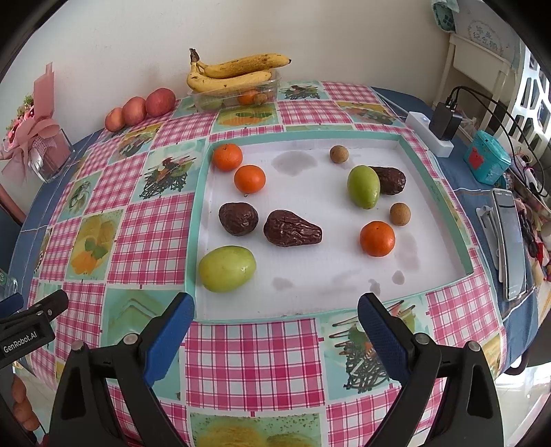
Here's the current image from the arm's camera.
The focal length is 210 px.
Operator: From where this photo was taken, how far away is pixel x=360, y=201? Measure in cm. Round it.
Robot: 21 centimetres
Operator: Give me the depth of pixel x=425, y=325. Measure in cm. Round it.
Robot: 16 centimetres
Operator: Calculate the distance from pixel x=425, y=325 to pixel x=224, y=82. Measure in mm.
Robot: 477 millimetres
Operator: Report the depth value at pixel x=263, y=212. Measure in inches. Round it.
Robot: 9 inches
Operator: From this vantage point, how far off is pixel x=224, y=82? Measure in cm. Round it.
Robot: 31 centimetres
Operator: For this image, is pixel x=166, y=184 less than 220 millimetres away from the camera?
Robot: no
